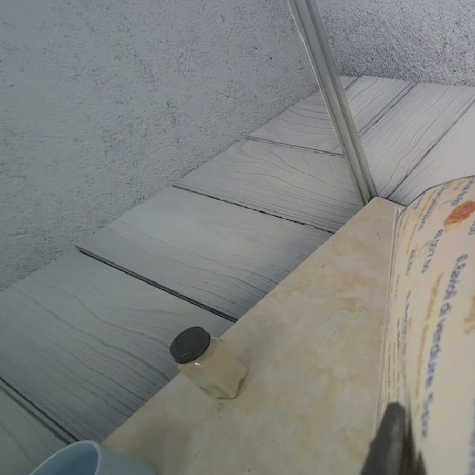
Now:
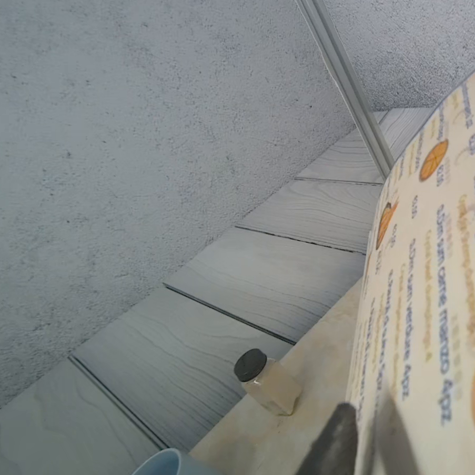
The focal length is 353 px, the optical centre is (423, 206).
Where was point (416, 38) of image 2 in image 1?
[403, 4]
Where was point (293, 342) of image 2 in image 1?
[233, 318]
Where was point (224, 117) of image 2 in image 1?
[166, 54]
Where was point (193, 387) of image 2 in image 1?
[109, 367]
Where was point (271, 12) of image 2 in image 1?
out of view
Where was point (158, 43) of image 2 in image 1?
out of view
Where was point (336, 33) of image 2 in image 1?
out of view
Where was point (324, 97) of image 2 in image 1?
[287, 51]
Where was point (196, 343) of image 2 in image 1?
[116, 317]
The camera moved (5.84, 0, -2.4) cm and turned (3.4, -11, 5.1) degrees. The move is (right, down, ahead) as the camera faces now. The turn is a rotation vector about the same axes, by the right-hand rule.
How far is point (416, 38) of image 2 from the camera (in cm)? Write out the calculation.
In image 1: (403, 4)
Lens distortion: small, but non-square pixels can throw off triangulation
Depth ≈ 53.9 cm
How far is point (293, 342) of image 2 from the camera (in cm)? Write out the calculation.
In image 1: (233, 318)
Lens distortion: small, but non-square pixels can throw off triangulation
Depth ≈ 68.0 cm
